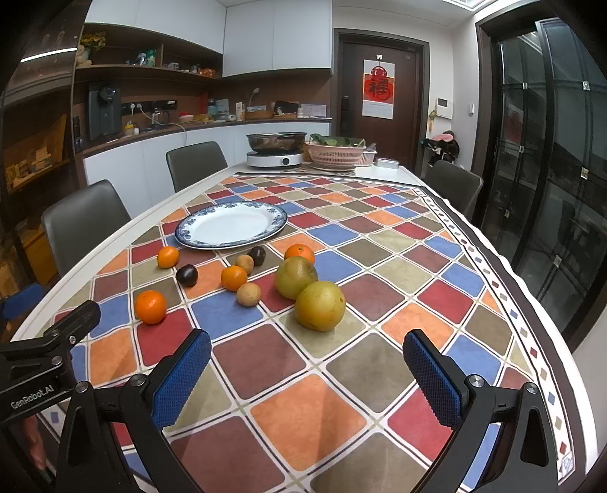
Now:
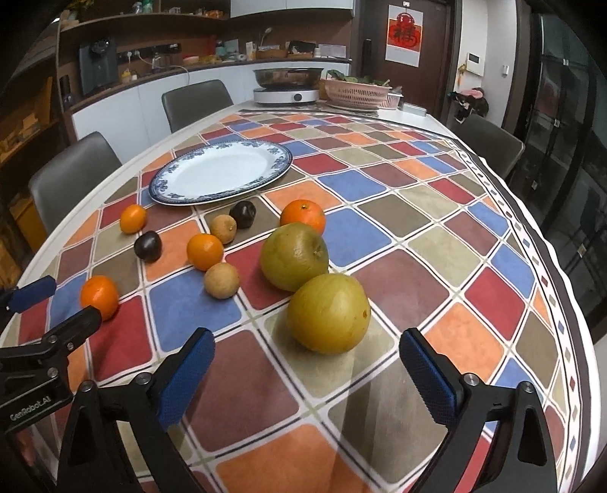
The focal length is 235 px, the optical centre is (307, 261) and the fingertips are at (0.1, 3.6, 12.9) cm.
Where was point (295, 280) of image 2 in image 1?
[298, 289]
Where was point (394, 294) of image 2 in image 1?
[363, 300]
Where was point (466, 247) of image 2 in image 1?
[419, 268]
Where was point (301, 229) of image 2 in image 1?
[300, 259]
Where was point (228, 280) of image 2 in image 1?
[255, 292]
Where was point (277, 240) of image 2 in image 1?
[286, 265]
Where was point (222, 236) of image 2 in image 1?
[245, 268]
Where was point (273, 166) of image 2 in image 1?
[273, 223]
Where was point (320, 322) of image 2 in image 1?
[315, 304]
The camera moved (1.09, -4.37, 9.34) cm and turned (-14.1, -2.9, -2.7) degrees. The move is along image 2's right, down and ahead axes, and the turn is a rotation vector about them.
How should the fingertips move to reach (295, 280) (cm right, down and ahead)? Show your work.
In image 1: (298, 289)
Lens distortion: small
Corrected for the turn = (298, 289) rotated by (14.1, 2.9, 2.7) degrees = (310, 231)
Disparity in y = 231 - 280 = -49 px
Pixels from centre = 231 - 261 = -30 px
Depth = (focal length * move down - pixels from centre * move ahead) / disparity = (235 * (-4.37) - (-30) * 9.34) / (-49) = (-1026.95 - (-280.2)) / (-49) = -746.75 / (-49) = 15.2 cm
Right of the camera = (x - centre x) * depth / focal length = (295 - 307) * 15.2 / 235 = -0.8 cm
Down from the camera = (y - centre y) * depth / focal length = (280 - 261) * 15.2 / 235 = 1.2 cm
From the fingertips = (right, down, depth) - fingertips = (-0.8, 1.2, 15.2) - (0.1, 3.6, 12.9) = (-0.9, -2.4, 2.3) cm
Would closing now pinch that exact spot? no
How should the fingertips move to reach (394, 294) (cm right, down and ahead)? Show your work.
In image 1: (363, 300)
Lens distortion: small
Corrected for the turn = (363, 300) rotated by (14.1, 2.9, 2.7) degrees = (375, 245)
Disparity in y = 245 - 294 = -49 px
Pixels from centre = 245 - 261 = -16 px
Depth = (focal length * move down - pixels from centre * move ahead) / disparity = (235 * (-4.37) - (-16) * 9.34) / (-49) = (-1026.95 - (-149.44)) / (-49) = -877.51 / (-49) = 17.9 cm
Right of the camera ~ 7.1 cm
Down from the camera ~ 2.7 cm
From the fingertips = (right, down, depth) - fingertips = (7.1, 2.7, 17.9) - (0.1, 3.6, 12.9) = (7.0, -0.9, 5.0) cm
Would closing now pinch that exact spot? no
